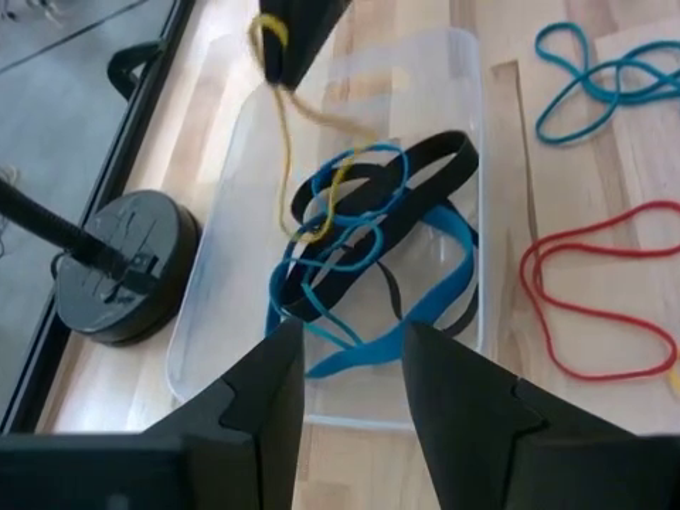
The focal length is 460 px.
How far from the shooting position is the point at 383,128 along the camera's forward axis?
333 millimetres

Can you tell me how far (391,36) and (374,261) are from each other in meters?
0.22

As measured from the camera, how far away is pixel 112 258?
0.34 m

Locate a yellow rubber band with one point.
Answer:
(291, 142)

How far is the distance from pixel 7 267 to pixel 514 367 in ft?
8.40

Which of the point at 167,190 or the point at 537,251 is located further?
the point at 167,190

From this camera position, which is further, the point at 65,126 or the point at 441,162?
the point at 65,126

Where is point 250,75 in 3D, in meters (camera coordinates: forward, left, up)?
(0.438, 0.087, 0.173)

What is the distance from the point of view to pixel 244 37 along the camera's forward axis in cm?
47.5

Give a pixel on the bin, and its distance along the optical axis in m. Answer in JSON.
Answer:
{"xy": [227, 255], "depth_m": 0.339}

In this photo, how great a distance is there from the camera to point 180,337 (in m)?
0.32

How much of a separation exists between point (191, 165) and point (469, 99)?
24.3 cm

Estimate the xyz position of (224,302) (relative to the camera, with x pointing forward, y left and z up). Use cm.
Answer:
(31.8, 8.1, -3.3)

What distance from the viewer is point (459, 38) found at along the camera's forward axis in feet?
1.12

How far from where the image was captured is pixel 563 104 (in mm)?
280

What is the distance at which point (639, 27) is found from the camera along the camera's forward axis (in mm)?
283

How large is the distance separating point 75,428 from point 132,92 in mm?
382

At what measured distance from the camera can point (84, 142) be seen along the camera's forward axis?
237.8cm

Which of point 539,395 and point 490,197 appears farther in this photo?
point 490,197
